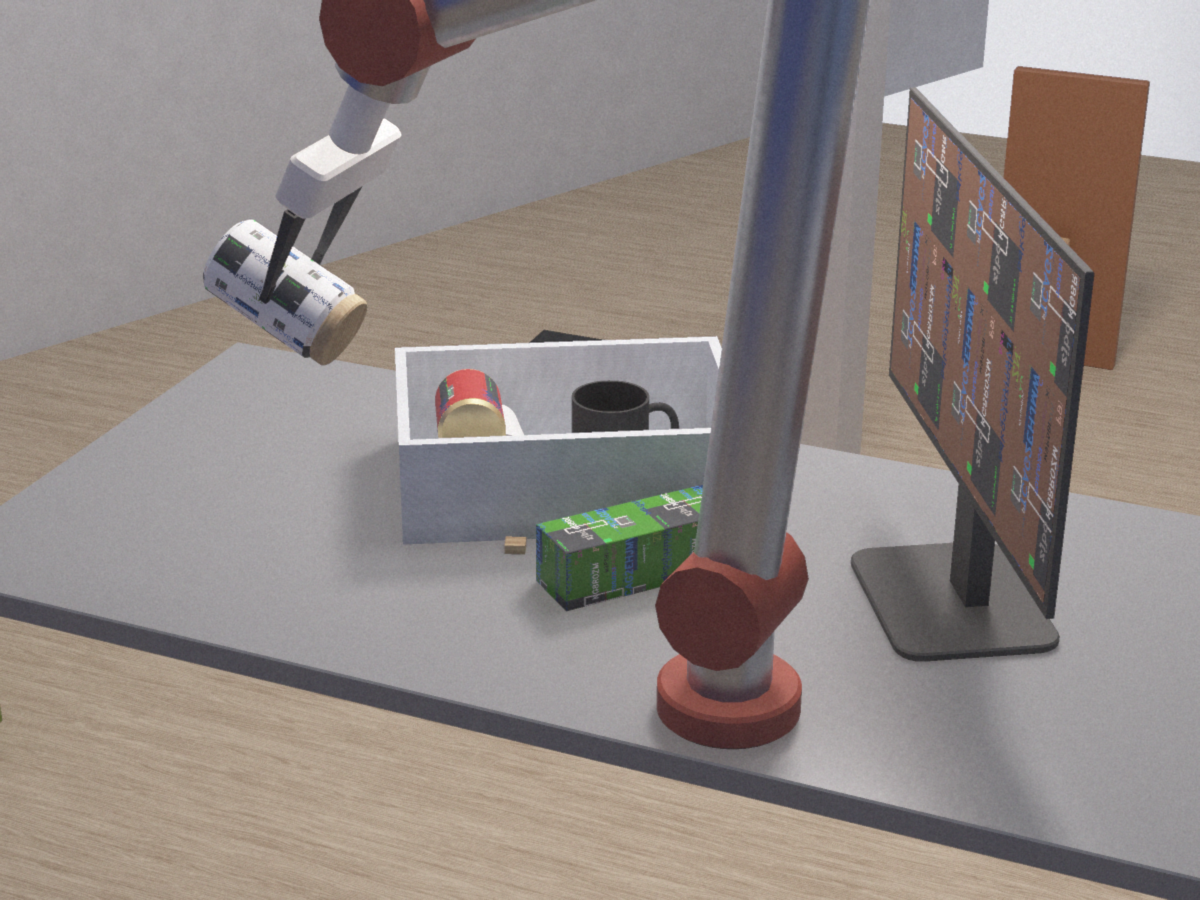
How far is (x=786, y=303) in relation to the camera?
1.758 metres

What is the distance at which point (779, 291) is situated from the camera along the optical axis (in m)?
1.753

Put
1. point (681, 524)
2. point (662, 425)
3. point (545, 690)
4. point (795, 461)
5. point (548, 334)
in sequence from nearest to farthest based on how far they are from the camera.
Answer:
point (795, 461) → point (545, 690) → point (681, 524) → point (662, 425) → point (548, 334)

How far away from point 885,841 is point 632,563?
4.478ft

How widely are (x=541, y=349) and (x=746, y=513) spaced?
672 mm

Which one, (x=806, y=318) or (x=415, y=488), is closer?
(x=806, y=318)

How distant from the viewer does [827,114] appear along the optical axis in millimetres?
1682

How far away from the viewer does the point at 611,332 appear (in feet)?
17.167

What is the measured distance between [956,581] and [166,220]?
346.4 centimetres

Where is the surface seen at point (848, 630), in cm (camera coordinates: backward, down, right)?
(-213.3, 18.2, 25.1)

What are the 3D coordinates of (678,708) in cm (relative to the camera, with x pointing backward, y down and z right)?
(-194.4, 23.8, 7.2)

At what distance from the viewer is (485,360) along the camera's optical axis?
247.4 centimetres

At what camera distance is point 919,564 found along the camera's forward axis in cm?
223.5

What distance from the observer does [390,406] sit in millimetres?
2606

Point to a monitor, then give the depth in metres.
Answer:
(981, 402), 2.031 metres

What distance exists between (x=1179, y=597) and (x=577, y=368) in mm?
738

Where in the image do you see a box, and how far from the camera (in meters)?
(616, 548), 2.160 meters

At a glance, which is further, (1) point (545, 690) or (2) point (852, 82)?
(1) point (545, 690)

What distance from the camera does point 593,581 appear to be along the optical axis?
2163mm
